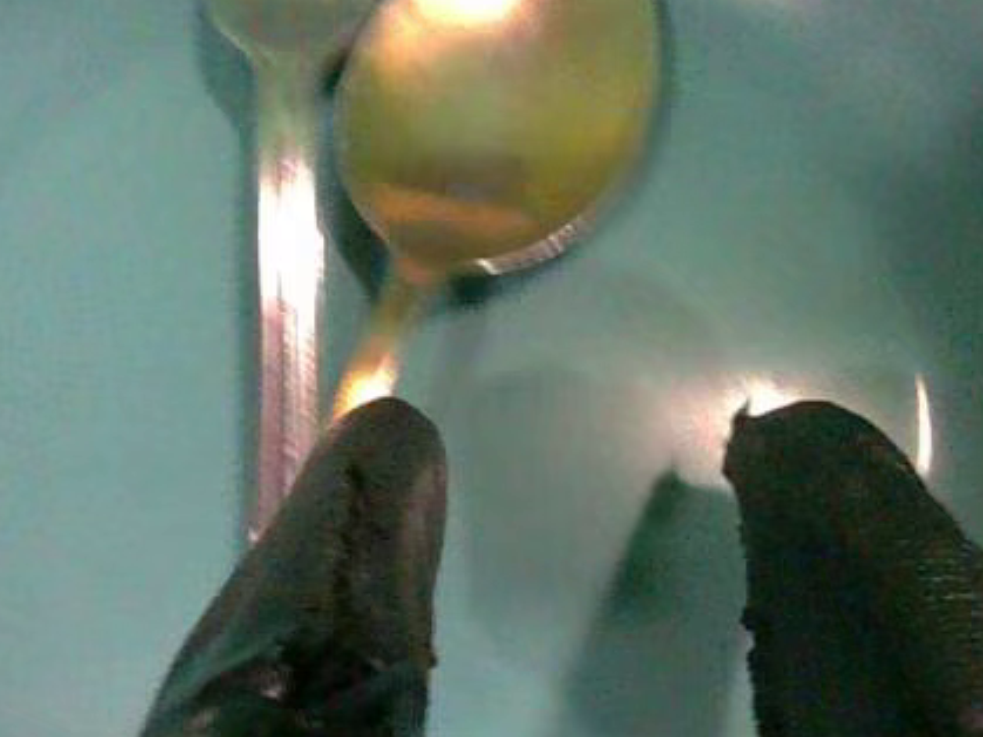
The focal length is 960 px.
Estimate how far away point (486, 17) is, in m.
0.117
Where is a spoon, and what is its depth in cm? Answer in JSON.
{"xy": [496, 92], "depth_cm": 11.7}
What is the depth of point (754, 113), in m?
0.123
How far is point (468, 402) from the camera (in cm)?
11.5
